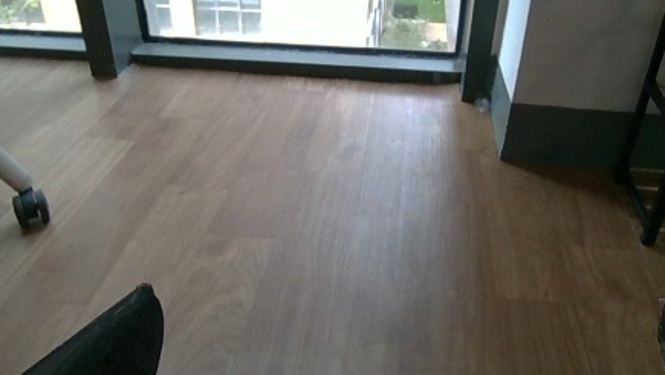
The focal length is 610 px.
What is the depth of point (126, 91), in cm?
135.7
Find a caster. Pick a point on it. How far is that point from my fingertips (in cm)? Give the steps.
Where the fingertips would meet: pixel (403, 307), depth: about 10.2 cm
Caster: pixel (32, 211), depth: about 90.8 cm
Forward = object depth - fingertip depth = 90.8 - 10.2 = 80.6 cm
Right of the fingertips: about -48.3 cm
Down from the fingertips: about 2.9 cm
Total distance = sqrt(forward^2 + right^2 + down^2) = sqrt(80.6^2 + (-48.3)^2 + 2.9^2) = 94.0 cm
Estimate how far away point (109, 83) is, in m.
1.400
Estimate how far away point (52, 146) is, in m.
1.137
